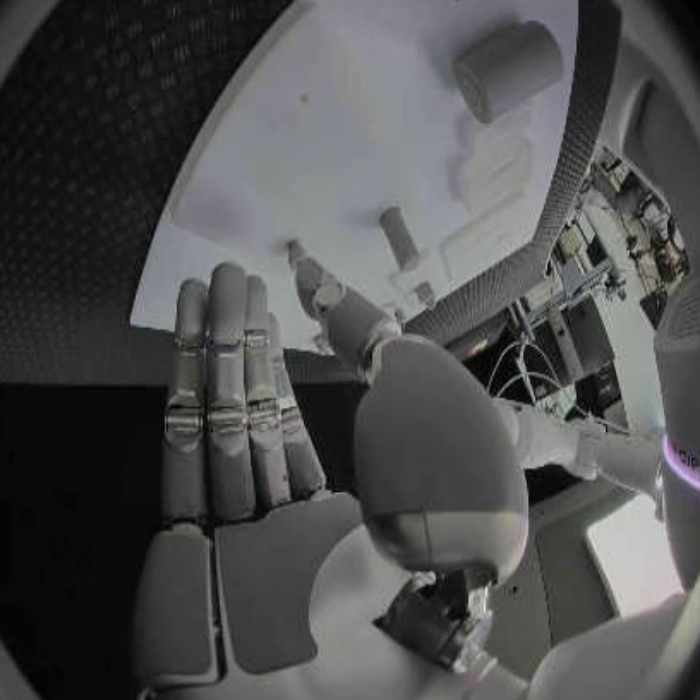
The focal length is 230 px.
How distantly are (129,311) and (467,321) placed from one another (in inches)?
29.06

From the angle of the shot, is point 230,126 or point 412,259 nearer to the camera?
point 230,126

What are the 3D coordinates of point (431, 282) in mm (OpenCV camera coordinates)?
(118, -78, 318)

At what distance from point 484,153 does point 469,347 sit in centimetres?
180.6

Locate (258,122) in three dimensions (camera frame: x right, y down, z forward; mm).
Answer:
(-41, -86, 83)

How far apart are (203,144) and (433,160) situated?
149 millimetres

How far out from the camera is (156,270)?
12.6 centimetres

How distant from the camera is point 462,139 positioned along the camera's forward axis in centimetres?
13.2

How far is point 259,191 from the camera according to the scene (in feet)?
0.375

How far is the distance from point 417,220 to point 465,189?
52 millimetres

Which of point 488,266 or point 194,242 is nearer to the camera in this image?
point 194,242

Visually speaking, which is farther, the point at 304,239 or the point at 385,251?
the point at 385,251

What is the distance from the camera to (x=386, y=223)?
15.9cm

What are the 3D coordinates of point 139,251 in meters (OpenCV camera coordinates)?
(-0.143, -0.057, 0.112)

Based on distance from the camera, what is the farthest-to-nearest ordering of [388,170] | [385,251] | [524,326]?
[524,326] → [385,251] → [388,170]

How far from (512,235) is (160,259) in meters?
0.409

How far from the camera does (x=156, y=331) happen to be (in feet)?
0.577

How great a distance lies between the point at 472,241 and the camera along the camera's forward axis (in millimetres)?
254

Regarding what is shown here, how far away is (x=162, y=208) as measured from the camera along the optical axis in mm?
103

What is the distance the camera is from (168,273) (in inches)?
5.29

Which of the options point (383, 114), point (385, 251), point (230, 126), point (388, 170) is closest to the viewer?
point (230, 126)

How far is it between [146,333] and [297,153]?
0.195 meters

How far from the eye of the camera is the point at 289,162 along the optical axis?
10.8 centimetres
